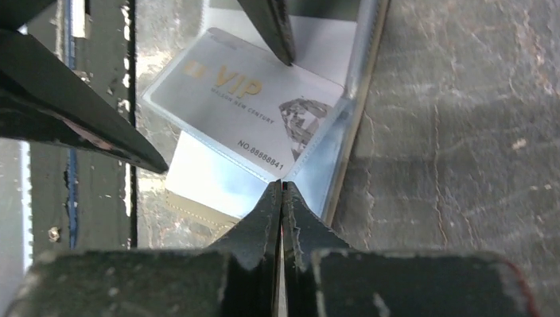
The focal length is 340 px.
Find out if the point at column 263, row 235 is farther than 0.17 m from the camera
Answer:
No
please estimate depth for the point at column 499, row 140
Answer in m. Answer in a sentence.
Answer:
The point at column 499, row 140 lies at roughly 0.146 m from the camera.
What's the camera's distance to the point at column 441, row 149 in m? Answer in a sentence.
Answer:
The camera depth at the point at column 441, row 149 is 0.157 m.
